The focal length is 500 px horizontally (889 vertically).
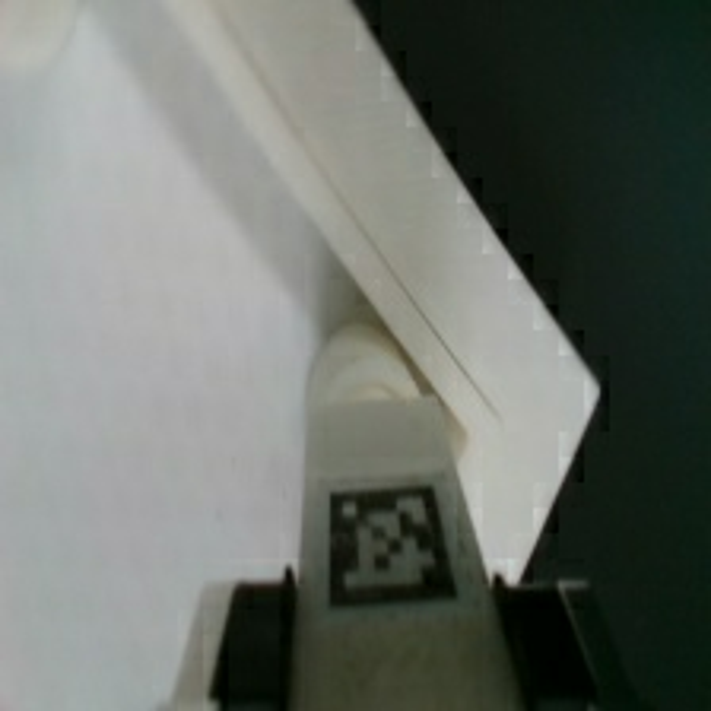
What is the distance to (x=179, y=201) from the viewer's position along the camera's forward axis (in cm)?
14.0

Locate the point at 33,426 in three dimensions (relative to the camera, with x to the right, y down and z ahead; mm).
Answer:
(-93, 12, 142)

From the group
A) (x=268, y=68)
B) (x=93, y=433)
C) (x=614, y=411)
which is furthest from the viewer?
(x=614, y=411)

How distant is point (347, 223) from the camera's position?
0.121m

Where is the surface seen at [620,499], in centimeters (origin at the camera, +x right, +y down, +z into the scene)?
(8.9, 2.9, 17.3)

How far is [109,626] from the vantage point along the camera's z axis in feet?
0.499

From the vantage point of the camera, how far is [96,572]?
150mm

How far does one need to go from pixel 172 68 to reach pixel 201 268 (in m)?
0.031

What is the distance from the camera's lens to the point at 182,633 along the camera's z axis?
155mm

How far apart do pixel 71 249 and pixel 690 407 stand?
197 mm

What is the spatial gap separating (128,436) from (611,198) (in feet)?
0.501

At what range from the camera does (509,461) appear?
13.4 centimetres

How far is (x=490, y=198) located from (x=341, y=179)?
56mm

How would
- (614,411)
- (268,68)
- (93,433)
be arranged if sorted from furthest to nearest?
(614,411) > (93,433) > (268,68)

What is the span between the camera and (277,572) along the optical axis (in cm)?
15.7

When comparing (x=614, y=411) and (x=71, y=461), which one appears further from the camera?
(x=614, y=411)

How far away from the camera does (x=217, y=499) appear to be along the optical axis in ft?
0.498

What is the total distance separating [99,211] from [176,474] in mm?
47

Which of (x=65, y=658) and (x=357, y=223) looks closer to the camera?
(x=357, y=223)

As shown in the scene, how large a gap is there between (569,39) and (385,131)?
69mm

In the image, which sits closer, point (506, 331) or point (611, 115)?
point (506, 331)

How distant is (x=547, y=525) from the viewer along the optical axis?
170 mm

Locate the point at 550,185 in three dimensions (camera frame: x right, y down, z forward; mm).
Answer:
(59, -29, 156)
